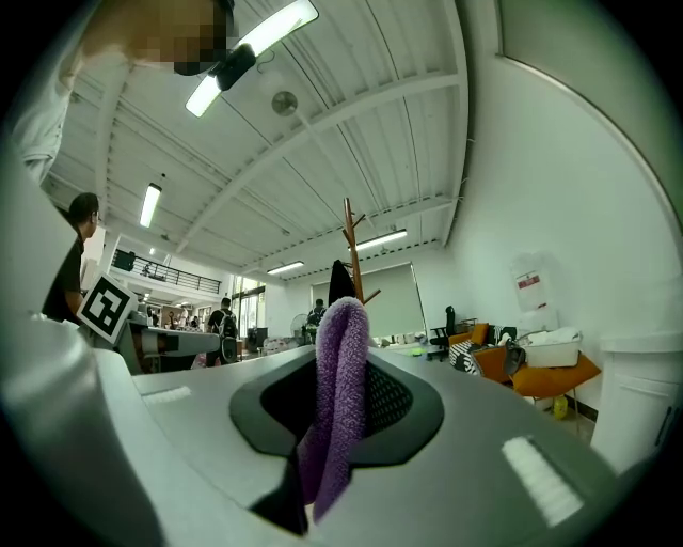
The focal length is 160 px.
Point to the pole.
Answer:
(351, 240)

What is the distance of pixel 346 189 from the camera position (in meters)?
2.199

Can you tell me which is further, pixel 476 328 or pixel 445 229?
pixel 445 229

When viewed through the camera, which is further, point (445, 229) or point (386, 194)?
point (445, 229)

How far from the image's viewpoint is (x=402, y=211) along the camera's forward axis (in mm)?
2628

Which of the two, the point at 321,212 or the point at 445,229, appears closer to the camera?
the point at 321,212

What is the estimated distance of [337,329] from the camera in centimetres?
7.8

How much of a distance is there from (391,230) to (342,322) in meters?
3.530

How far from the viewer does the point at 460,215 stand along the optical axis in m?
2.518

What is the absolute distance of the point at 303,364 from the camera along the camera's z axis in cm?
7.3

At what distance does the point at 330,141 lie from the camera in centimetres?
150.1

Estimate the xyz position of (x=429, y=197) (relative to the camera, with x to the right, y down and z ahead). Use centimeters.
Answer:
(148.7, -121.8, 242.8)

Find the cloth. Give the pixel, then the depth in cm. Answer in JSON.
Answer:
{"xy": [339, 386], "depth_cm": 6.8}

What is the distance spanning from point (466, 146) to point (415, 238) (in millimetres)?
2461

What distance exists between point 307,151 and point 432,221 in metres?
2.798

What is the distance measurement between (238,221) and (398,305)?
415.4 cm

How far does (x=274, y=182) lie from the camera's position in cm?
191.8

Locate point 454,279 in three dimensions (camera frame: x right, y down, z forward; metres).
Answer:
(2.766, 0.268, 3.528)

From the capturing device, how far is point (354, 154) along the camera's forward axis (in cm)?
167.6
